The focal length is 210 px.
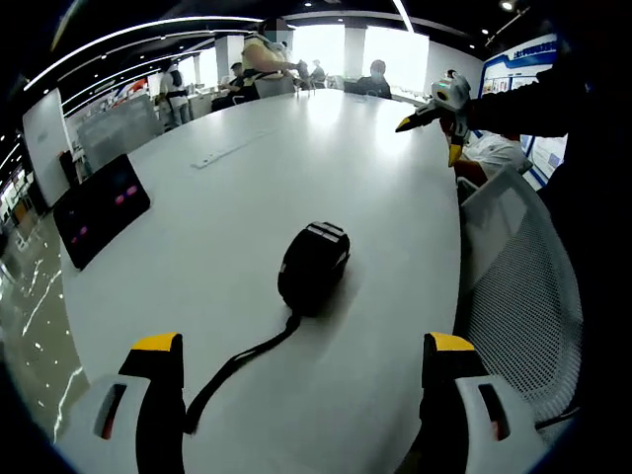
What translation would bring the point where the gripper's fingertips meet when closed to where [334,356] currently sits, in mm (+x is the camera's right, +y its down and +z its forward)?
(20, 60, 74)

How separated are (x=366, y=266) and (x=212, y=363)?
22.3cm

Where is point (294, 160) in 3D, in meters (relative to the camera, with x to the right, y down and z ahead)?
(-0.040, -0.192, 0.471)

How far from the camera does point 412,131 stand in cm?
75.8

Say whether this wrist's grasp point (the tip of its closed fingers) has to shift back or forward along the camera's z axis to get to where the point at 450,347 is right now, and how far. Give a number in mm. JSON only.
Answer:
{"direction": "back", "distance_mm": 36}

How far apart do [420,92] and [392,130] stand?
432.8 centimetres

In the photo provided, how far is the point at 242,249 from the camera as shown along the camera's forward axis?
283 mm

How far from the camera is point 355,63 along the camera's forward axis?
3427 millimetres

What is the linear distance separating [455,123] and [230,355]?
1.707 feet

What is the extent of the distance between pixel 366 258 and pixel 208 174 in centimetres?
39.2

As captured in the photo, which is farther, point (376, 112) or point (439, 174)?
point (376, 112)

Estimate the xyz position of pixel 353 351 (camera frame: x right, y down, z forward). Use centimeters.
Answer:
(4.3, 11.4, 19.4)

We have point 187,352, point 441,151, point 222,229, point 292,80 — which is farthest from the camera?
point 292,80

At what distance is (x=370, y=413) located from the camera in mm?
147

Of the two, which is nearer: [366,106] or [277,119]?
[277,119]

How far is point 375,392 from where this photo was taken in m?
0.162

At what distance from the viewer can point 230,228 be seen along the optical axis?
0.309m

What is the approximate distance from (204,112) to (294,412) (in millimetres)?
3514

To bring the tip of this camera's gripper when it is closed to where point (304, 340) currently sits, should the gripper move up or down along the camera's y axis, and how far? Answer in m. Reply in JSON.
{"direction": "down", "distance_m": 0.045}

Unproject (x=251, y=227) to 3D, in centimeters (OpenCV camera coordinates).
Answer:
(-9.3, -2.1, 31.2)

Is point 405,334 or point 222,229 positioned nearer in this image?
point 405,334

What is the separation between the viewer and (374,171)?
17.88 inches

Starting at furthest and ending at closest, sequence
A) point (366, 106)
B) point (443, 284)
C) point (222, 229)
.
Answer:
point (366, 106)
point (222, 229)
point (443, 284)

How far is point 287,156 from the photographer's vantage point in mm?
488

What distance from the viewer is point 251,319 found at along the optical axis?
214mm

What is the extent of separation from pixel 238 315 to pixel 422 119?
1.658 feet

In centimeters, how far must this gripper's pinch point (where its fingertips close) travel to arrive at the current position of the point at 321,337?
9.9
